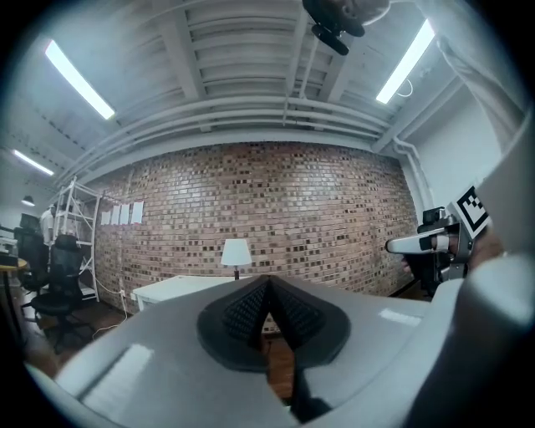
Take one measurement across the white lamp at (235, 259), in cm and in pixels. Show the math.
Physical size: about 19.5 cm
Edge pixels: (221, 259), (251, 259)
Apparent size = 251 - 221 = 30 px
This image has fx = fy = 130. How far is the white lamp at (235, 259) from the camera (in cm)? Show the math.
Depth = focal length * physical size / apparent size = 130 * 19.5 / 30 = 84.5 cm
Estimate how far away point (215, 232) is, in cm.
126.4
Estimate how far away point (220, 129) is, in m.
1.614
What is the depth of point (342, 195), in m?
1.459
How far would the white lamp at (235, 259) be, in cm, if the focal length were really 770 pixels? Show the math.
Depth = focal length * physical size / apparent size = 770 * 19.5 / 30 = 500.5 cm
